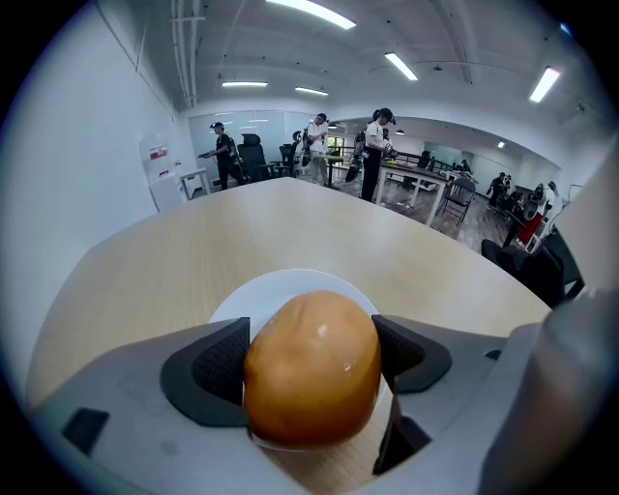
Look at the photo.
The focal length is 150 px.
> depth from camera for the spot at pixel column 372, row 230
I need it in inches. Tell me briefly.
I'd say 9.9 inches.
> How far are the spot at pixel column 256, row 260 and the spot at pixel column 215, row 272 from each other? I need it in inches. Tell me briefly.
About 2.3 inches.
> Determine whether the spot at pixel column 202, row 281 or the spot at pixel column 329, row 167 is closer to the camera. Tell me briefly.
The closer one is the spot at pixel column 202, row 281.
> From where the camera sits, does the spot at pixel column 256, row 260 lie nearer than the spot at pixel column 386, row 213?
Yes.
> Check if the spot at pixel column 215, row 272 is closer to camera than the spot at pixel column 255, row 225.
Yes.
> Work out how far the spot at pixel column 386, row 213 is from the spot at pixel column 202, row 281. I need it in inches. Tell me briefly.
roughly 14.5 inches
